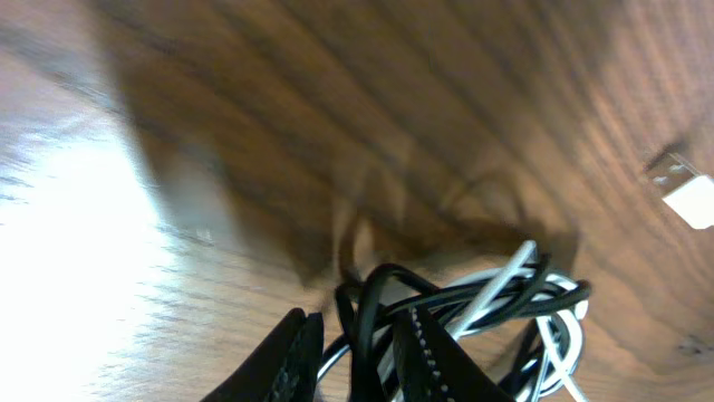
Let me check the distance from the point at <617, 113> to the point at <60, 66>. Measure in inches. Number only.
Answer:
5.7
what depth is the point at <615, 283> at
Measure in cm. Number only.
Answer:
17.5
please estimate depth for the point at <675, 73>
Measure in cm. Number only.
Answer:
11.6
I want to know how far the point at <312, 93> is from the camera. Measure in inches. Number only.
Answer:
3.1
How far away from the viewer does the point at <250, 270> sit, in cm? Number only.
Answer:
9.6
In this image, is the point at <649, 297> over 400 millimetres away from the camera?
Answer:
No
